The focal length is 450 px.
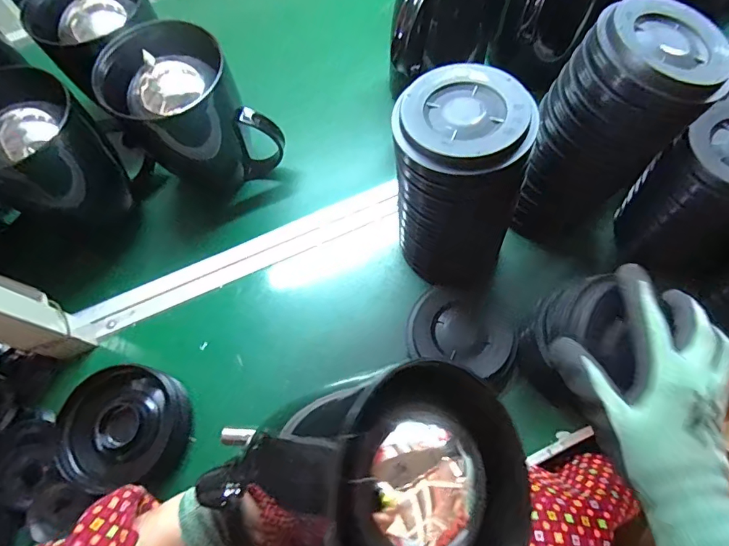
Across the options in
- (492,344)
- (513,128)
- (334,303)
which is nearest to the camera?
(513,128)

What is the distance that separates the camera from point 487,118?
0.378m

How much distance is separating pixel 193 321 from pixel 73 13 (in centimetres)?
37.9

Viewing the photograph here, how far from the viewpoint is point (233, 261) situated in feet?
1.896

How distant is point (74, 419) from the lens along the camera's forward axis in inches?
19.12

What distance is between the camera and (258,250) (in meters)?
0.582

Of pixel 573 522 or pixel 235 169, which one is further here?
pixel 235 169

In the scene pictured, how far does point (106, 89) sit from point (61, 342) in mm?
276

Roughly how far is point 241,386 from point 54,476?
0.205 m

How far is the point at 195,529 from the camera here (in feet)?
1.121

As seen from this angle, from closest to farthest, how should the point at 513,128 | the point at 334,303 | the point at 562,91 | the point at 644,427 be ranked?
the point at 644,427 → the point at 513,128 → the point at 562,91 → the point at 334,303

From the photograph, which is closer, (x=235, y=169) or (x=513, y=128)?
(x=513, y=128)

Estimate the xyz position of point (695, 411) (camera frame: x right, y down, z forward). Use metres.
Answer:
(0.217, 0.090, 0.292)

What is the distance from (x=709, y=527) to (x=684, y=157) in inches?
13.09

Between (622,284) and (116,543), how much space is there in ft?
1.353

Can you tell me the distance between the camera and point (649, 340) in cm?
31.3

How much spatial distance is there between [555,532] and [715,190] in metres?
0.345

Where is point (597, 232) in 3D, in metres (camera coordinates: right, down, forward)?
(0.293, -0.051, 0.561)

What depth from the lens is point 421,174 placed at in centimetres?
41.7

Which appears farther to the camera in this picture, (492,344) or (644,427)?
(492,344)

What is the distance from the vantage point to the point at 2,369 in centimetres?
52.4

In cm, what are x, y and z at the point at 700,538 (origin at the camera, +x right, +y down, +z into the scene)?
(19.9, 15.7, 26.5)

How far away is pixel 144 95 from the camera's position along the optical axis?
47.8cm
